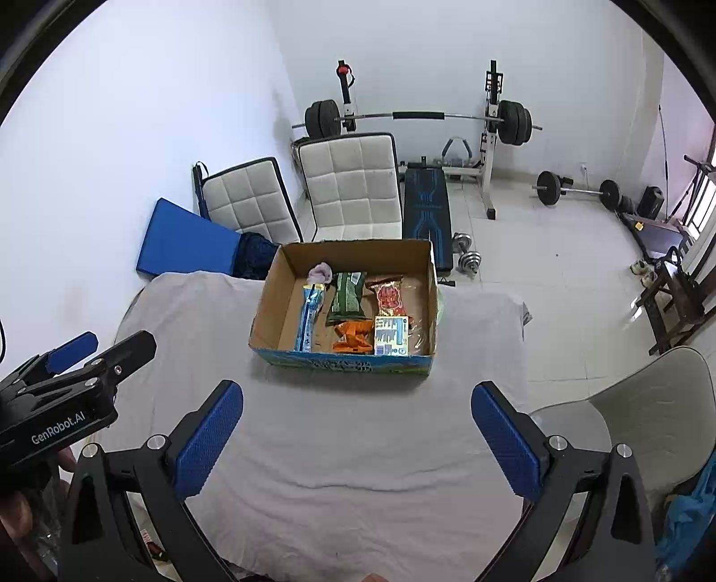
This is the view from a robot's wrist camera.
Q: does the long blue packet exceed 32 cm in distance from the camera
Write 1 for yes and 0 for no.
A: 1
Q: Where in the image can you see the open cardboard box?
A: (264, 305)
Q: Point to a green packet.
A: (347, 297)
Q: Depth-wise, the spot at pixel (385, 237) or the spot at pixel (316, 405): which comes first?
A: The spot at pixel (316, 405).
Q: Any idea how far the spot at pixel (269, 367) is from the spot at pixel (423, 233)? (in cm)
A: I get 121.4 cm.
